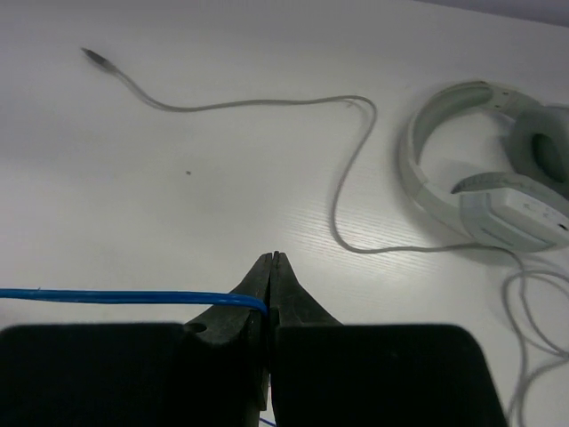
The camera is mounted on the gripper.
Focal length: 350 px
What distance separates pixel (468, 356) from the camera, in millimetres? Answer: Pixel (468, 356) sits about 32mm away.
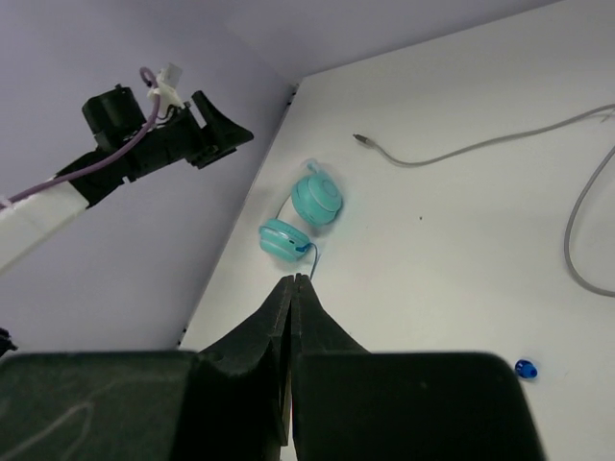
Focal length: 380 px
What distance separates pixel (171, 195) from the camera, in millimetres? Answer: Pixel (171, 195) sits about 836mm away.
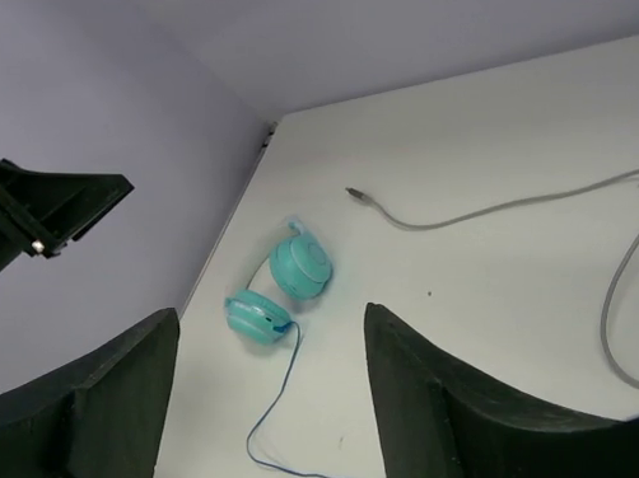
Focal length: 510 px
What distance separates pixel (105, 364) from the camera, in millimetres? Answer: Pixel (105, 364) sits about 94mm away.
